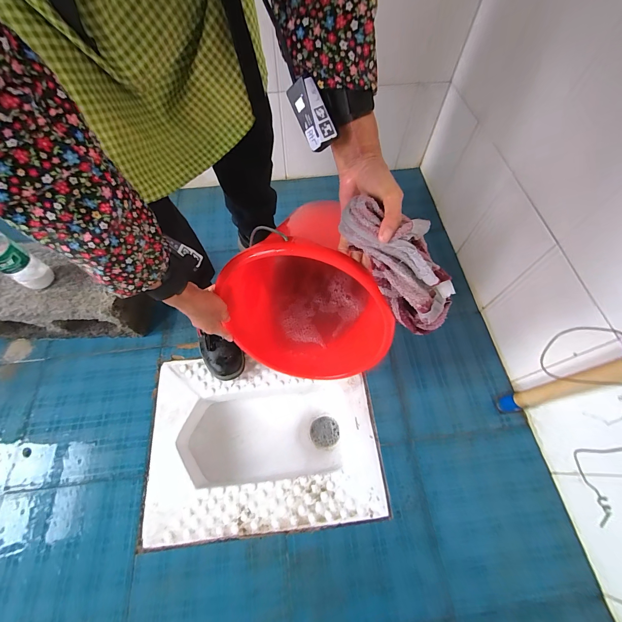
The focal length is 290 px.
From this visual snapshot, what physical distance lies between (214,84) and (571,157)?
2.058ft

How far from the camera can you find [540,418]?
668mm

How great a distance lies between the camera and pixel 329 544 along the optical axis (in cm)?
58.5

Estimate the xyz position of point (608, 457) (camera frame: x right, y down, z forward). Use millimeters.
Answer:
(546, 270, 541)

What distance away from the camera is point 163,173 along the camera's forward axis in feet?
1.449

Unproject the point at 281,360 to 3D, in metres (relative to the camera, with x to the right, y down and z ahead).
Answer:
(-0.059, 0.101, 0.597)

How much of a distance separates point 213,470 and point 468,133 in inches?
42.09

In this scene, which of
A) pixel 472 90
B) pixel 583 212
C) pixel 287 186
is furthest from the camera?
pixel 287 186

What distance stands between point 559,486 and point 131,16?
3.466 ft

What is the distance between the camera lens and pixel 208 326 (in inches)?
18.50

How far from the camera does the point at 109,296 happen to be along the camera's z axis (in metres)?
0.661

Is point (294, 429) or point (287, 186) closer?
point (294, 429)

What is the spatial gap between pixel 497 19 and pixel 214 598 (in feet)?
4.328

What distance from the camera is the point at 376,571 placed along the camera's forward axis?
0.570 meters

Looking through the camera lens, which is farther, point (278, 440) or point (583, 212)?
point (278, 440)

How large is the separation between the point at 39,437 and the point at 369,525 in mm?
752

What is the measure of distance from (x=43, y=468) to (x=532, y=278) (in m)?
1.134

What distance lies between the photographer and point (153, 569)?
1.868 ft

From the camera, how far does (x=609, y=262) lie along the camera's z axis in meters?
0.483

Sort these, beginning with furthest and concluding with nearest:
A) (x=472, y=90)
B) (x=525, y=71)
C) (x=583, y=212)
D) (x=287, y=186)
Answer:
(x=287, y=186) → (x=472, y=90) → (x=525, y=71) → (x=583, y=212)

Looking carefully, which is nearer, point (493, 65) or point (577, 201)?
point (577, 201)

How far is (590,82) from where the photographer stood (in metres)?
0.503

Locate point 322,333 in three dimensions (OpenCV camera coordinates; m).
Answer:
(0.025, 0.048, 0.635)
